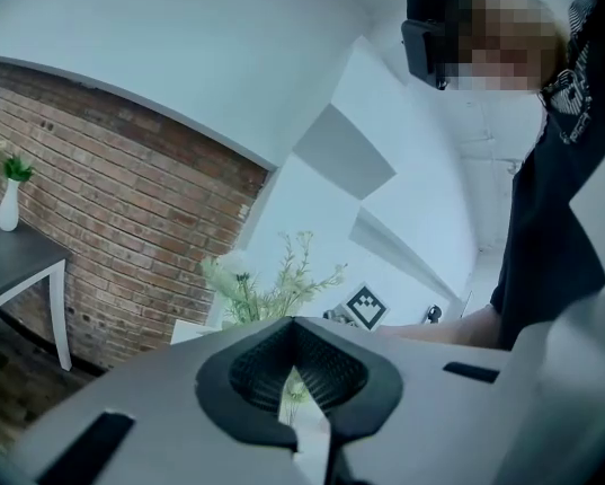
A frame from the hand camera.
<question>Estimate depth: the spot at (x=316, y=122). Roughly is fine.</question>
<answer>49 cm</answer>
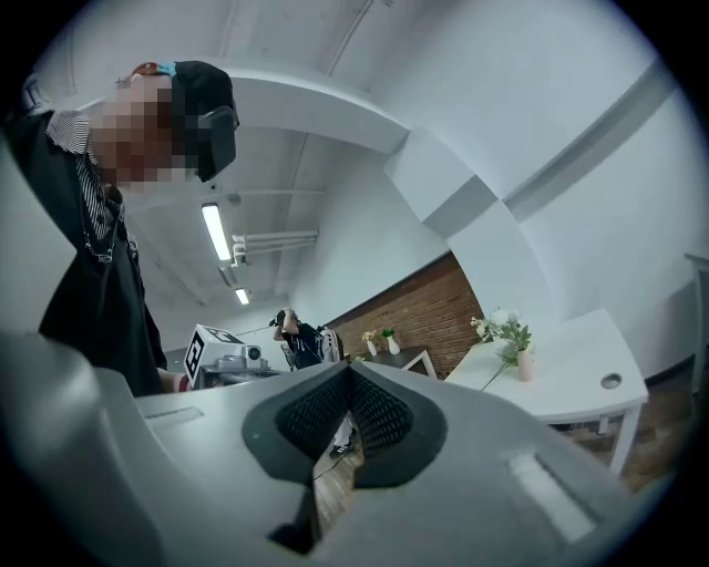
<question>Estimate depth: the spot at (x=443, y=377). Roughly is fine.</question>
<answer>141 cm</answer>
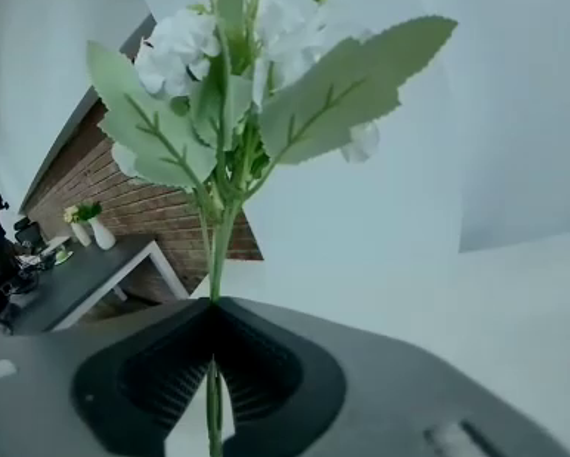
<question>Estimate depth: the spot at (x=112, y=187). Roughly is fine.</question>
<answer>95 cm</answer>
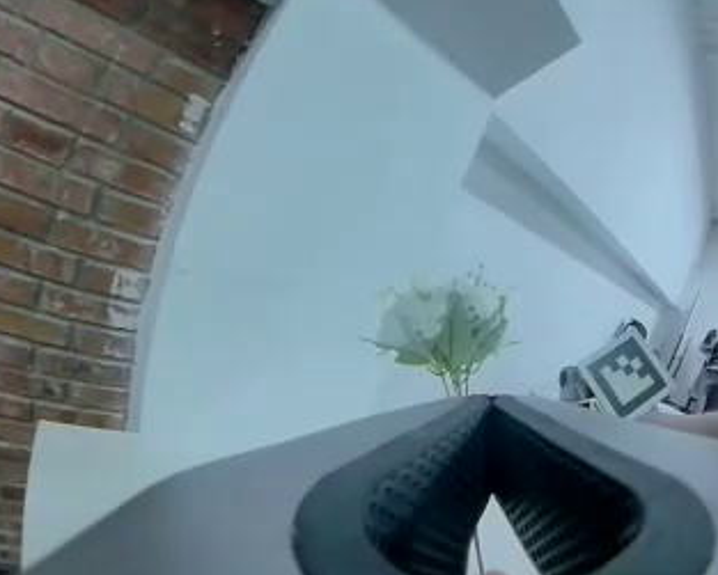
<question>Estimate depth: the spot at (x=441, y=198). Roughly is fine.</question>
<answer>63 cm</answer>
